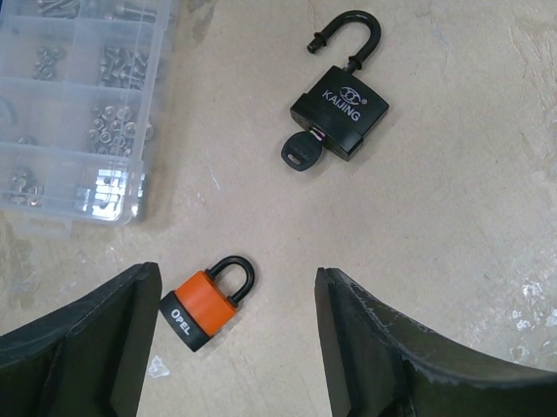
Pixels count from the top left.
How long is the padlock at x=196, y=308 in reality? It measures roughly 0.07 m.
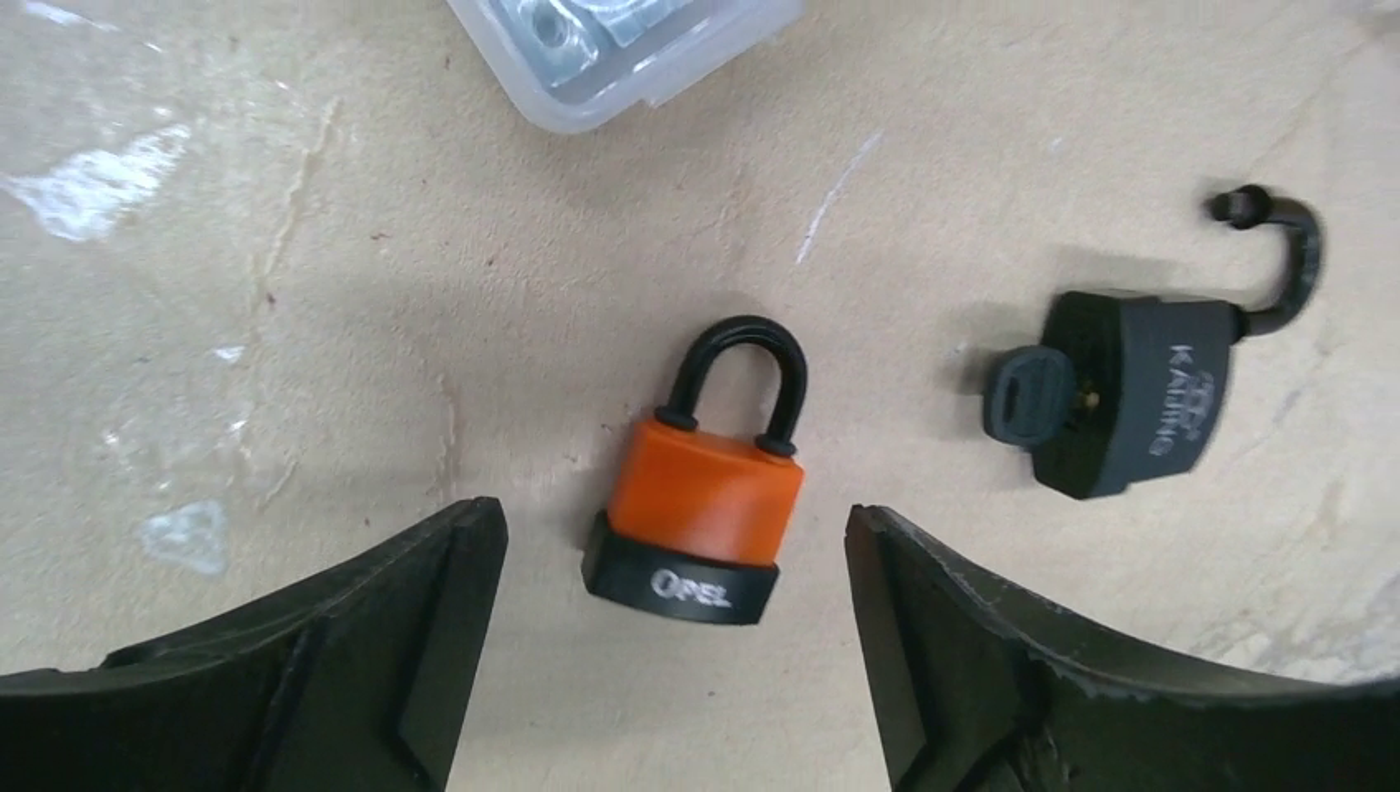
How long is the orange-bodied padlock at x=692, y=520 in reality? It measures roughly 0.07 m.
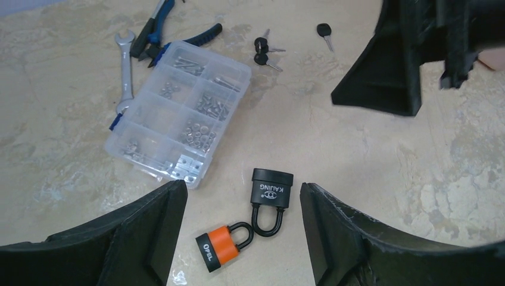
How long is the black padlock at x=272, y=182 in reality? It measures roughly 0.09 m.
